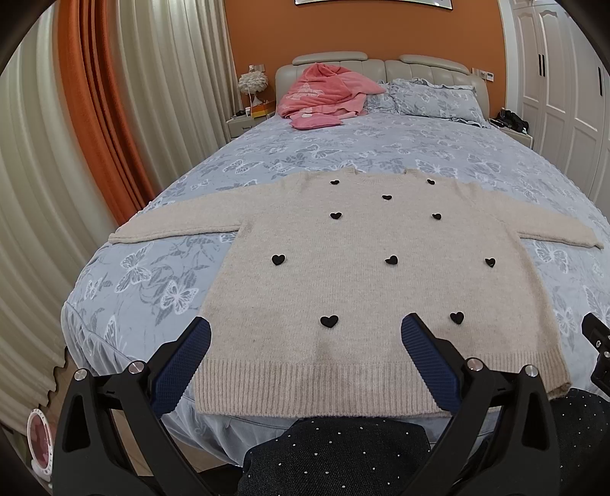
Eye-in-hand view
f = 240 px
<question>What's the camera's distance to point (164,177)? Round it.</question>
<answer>Around 131 cm.</answer>
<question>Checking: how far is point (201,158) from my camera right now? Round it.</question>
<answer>Around 163 cm.</answer>
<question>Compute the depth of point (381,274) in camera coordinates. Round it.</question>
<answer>Around 30 cm.</answer>
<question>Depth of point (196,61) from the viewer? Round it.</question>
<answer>Around 130 cm.</answer>
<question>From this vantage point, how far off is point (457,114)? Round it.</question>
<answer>Around 111 cm.</answer>
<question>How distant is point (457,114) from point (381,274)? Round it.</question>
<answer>Around 152 cm.</answer>
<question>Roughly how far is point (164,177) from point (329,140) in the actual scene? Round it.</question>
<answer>Around 113 cm.</answer>
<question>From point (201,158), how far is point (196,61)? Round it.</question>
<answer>Around 87 cm.</answer>
